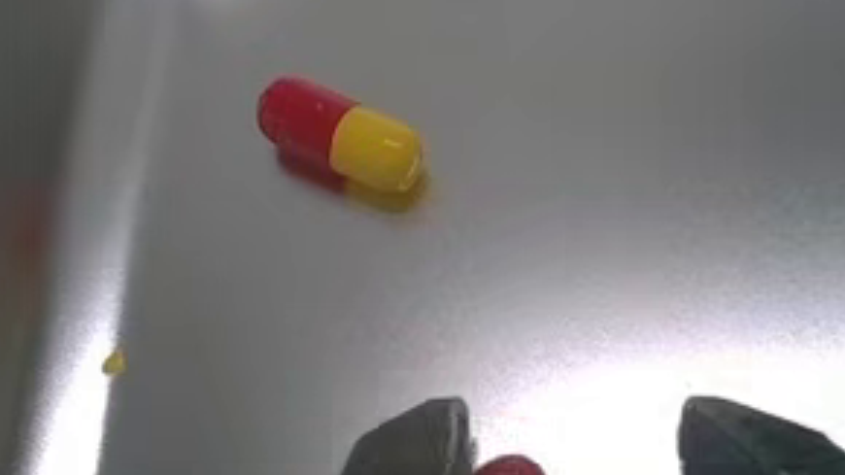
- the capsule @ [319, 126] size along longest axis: 2 centimetres
